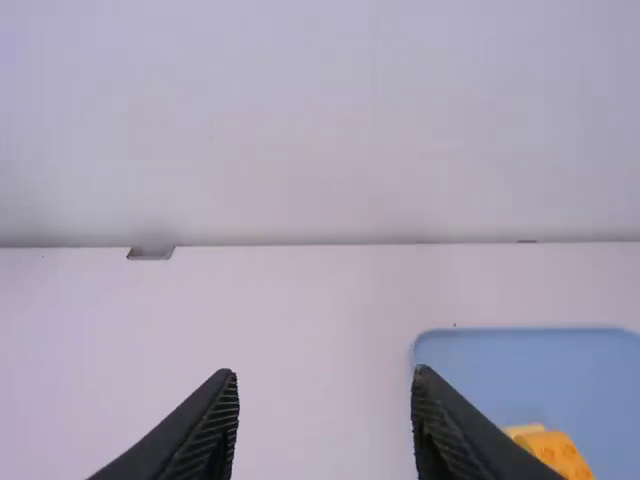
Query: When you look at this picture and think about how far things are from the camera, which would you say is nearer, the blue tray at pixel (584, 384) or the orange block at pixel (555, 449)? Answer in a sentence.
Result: Depth-wise, of the blue tray at pixel (584, 384) and the orange block at pixel (555, 449), the nearer is the orange block.
